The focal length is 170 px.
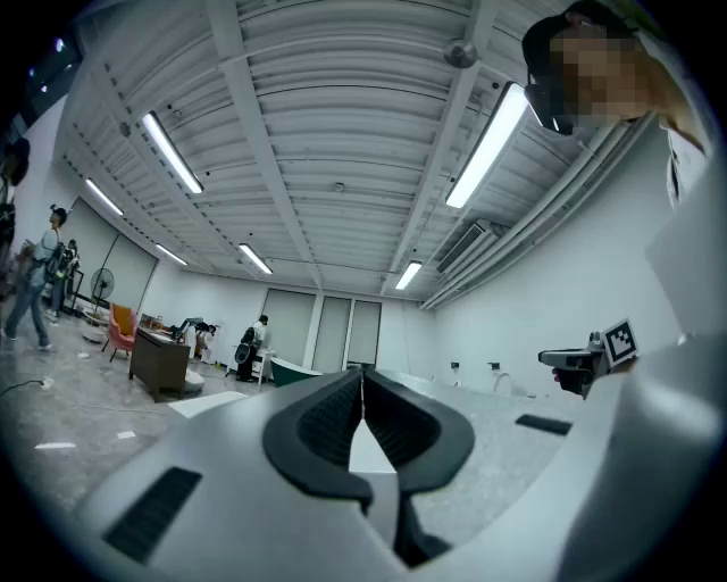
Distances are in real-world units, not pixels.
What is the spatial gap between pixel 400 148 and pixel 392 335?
4.16 m

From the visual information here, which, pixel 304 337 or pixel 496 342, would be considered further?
pixel 304 337

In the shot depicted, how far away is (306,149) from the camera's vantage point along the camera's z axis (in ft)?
4.64

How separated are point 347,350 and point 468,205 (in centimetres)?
407.5

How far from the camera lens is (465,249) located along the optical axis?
7.442 ft

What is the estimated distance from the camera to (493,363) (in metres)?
2.14

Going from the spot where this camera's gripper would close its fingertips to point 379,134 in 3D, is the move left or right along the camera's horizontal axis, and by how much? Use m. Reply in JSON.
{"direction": "right", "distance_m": 0.143}

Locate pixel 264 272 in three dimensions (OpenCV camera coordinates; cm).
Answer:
(-276.4, -46.7, 438.2)

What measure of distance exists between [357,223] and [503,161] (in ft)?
6.50

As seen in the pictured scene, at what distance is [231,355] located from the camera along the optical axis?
3701mm

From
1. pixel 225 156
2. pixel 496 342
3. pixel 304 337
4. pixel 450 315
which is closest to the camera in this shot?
pixel 225 156

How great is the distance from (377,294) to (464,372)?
2.85 metres

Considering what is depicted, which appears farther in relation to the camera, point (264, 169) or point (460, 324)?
point (460, 324)

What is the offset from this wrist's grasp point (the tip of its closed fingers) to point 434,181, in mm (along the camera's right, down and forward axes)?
(690, -1112, 1343)

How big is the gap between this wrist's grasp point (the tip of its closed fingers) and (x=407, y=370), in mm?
4742

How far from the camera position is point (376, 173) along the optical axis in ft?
5.40

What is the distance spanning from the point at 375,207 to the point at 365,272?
6.189 ft

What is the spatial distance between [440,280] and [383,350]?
2319 mm

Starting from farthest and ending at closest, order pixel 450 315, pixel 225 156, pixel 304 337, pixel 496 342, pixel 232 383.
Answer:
1. pixel 304 337
2. pixel 450 315
3. pixel 232 383
4. pixel 496 342
5. pixel 225 156

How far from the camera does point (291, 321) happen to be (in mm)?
4524

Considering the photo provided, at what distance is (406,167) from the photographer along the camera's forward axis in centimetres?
153.8

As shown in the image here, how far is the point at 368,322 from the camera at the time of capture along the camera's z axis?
185.63 inches

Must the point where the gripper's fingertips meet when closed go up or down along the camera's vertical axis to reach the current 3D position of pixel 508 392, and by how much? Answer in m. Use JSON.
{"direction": "down", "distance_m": 1.261}

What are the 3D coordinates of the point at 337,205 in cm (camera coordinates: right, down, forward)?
(-33.8, -111.7, 213.7)

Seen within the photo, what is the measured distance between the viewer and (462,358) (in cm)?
307.0

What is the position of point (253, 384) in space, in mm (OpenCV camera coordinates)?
(-2495, 2189, 3226)

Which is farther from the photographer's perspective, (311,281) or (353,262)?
(311,281)
